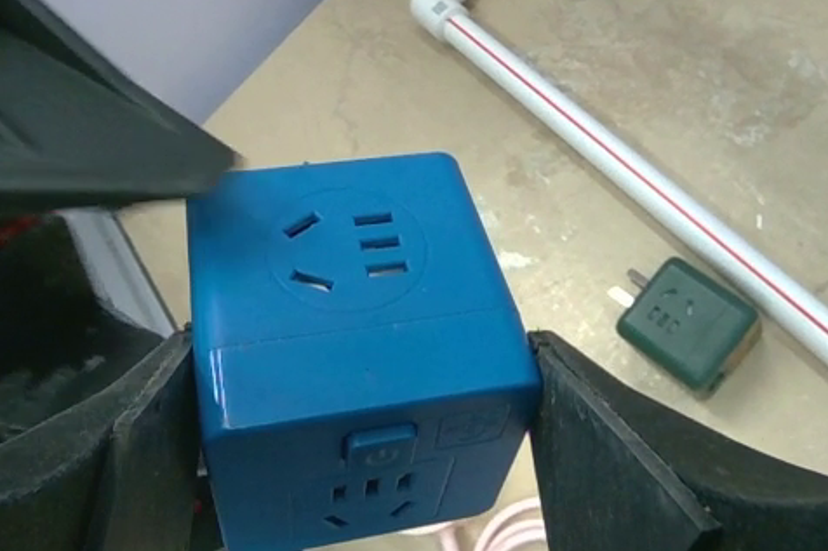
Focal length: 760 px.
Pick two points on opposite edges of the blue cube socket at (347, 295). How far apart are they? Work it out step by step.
True size ≈ 7.6 cm
Endpoints: (321, 164), (394, 528)
Apparent size = √((394 - 321)² + (528 - 164)²) = 371 px
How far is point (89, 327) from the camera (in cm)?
22.9
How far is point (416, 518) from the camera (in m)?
0.15
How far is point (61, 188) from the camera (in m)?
0.13
